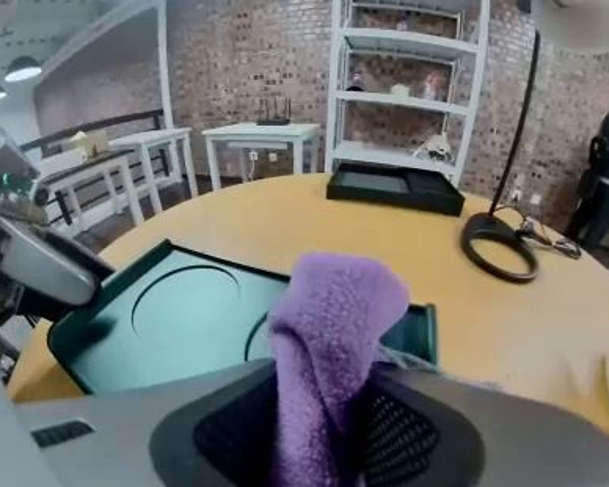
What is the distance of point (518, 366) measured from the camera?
0.561ft

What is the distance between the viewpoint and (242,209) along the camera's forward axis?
0.471 meters

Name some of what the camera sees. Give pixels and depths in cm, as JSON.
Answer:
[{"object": "cloth", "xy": [325, 365], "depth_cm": 8.0}, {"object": "tray", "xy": [160, 316], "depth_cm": 15.3}]

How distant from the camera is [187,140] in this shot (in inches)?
82.19

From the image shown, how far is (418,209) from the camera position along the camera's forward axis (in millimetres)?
481

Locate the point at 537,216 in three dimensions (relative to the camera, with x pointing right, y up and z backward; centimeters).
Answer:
(241.6, 29.2, -182.3)

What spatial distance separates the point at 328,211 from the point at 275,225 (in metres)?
0.116

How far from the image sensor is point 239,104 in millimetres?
2386

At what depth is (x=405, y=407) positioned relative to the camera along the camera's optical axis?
0.204 ft

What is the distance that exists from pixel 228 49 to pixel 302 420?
3.071m

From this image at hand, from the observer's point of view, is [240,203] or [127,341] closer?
[127,341]

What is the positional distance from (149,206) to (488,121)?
11.478 feet

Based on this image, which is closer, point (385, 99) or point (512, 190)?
point (385, 99)

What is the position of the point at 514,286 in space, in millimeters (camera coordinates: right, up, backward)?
(302, -63, -269)

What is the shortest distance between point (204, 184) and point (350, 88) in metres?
2.105

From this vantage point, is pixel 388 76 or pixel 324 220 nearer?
pixel 324 220

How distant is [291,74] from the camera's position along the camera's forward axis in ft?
6.775

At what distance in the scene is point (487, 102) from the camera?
1.580 meters
